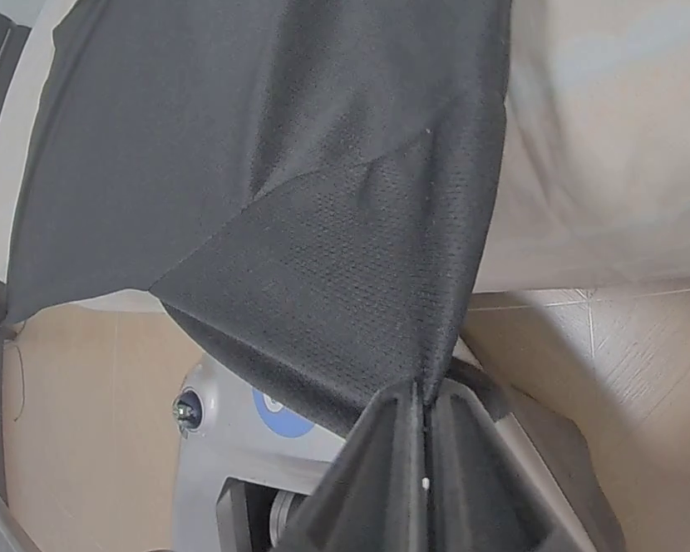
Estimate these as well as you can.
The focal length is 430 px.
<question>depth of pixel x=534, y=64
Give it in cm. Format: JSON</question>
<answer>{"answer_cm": 12.5}</answer>
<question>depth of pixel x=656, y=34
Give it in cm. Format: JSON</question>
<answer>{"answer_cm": 9.8}</answer>
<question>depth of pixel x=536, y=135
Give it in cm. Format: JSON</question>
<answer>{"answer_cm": 13.0}</answer>
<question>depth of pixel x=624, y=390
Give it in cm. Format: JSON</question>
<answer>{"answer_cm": 44.7}</answer>
